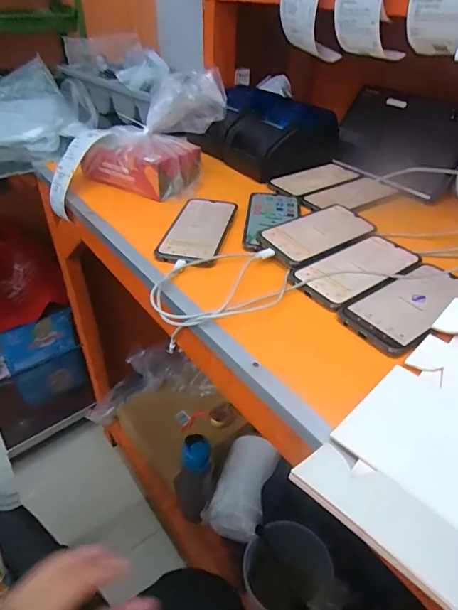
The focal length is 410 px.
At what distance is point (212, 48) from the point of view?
2.659 feet

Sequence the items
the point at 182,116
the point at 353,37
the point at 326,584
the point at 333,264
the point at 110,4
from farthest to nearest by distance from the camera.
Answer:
the point at 110,4, the point at 326,584, the point at 182,116, the point at 353,37, the point at 333,264

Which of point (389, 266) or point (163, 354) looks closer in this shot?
point (389, 266)

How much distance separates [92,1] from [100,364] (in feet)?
3.636

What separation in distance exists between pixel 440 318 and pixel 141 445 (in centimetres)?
88.4

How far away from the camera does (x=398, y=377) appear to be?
370mm

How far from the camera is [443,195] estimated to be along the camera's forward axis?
2.234 feet

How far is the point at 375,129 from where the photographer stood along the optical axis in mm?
762

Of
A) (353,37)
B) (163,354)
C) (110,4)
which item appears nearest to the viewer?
(353,37)

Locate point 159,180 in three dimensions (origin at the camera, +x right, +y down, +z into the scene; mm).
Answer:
(-106, -190, 625)

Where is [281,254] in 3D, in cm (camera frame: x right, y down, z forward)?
(6.6, -6.2, 50.6)

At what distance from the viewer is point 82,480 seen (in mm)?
1189

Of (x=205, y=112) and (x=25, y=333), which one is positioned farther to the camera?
(x=25, y=333)

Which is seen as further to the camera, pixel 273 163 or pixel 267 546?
pixel 267 546

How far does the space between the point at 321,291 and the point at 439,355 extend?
13.7cm

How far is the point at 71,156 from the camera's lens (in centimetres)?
66.7

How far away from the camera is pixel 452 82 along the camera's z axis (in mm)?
669

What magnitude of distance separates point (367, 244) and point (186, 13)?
4.215 ft

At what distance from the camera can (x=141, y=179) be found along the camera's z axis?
64.3cm

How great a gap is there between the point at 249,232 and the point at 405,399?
300 millimetres

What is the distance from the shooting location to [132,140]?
63.0 centimetres

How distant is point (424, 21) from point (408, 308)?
13.41 inches

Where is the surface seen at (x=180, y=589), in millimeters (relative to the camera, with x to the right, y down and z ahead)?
(-56, 329, 472)
